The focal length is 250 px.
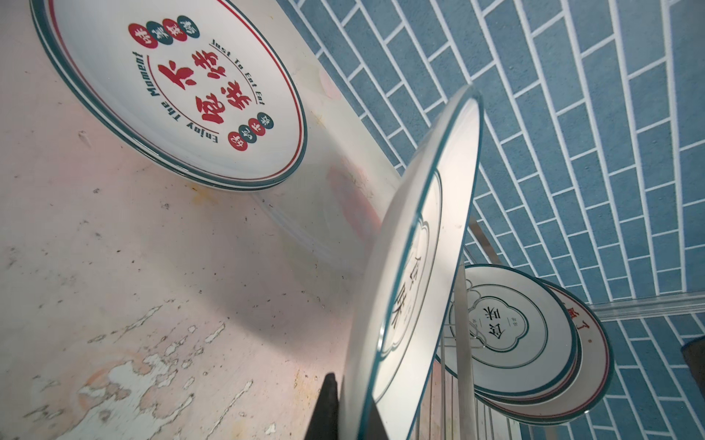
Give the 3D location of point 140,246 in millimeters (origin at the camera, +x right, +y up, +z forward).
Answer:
(-136, -3, 166)

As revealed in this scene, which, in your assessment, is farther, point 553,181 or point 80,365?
point 553,181

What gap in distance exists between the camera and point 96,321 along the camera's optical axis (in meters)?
0.141

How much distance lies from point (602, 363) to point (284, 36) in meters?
0.586

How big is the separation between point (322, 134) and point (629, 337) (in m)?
0.878

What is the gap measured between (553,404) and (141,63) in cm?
52.8

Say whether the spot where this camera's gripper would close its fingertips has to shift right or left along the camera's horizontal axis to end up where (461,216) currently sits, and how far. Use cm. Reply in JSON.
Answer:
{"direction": "right", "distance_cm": 9.4}

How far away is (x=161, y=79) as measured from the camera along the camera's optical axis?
19.8cm

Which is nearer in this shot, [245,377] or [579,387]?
[245,377]

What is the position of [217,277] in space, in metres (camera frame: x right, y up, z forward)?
(-0.099, -0.027, 0.196)

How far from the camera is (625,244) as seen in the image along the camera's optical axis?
529 millimetres

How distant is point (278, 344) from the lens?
0.708 feet

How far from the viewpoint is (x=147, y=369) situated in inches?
5.93

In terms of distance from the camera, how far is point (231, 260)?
20.7 cm

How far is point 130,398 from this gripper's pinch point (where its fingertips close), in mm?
135

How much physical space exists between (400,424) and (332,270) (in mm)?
167

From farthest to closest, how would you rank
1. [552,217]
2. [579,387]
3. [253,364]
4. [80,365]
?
[552,217], [579,387], [253,364], [80,365]

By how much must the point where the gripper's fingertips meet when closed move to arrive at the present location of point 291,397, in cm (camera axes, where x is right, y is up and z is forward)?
(-4.3, -7.4, 11.7)

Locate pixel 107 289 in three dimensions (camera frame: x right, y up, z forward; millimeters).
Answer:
(-142, -27, 148)

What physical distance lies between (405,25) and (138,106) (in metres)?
0.380

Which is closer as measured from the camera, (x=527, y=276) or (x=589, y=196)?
(x=527, y=276)

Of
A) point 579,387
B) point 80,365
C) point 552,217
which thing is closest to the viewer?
point 80,365

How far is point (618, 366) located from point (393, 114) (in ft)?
2.570

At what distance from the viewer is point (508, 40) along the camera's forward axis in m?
0.357

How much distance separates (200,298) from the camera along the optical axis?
18.3 cm

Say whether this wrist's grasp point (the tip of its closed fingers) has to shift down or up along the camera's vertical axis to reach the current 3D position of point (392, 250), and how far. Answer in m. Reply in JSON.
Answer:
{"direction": "up", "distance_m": 0.048}

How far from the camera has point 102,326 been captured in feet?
0.466
